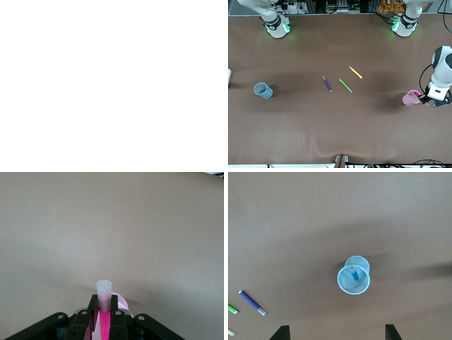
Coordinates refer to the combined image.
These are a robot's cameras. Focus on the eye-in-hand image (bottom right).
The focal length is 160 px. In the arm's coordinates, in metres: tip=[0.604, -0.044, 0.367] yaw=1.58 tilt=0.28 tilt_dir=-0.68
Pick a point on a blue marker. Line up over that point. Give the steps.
Blue marker: at (356, 273)
Where the gripper would land: (364, 250)
Error right in the image ≈ -0.025 m
Error up in the image ≈ -0.073 m
Image right, in the arm's axes = (cos(yaw), sin(yaw)) = (cos(1.58), sin(1.58)) = (-0.009, 1.000)
Image up, in the arm's axes = (-sin(yaw), cos(yaw)) = (-1.000, -0.009)
Move = error right * image right + error up * image up = -0.025 * (-0.009, 1.000) + (-0.073) * (-1.000, -0.009) = (0.073, -0.024) m
Target = tip + move = (0.604, -0.044) + (0.073, -0.024) = (0.677, -0.068) m
Length of the move = sqrt(0.073^2 + (-0.024)^2) = 0.077 m
Lined up already (within 0.02 m)? 0.077 >= 0.02, so no
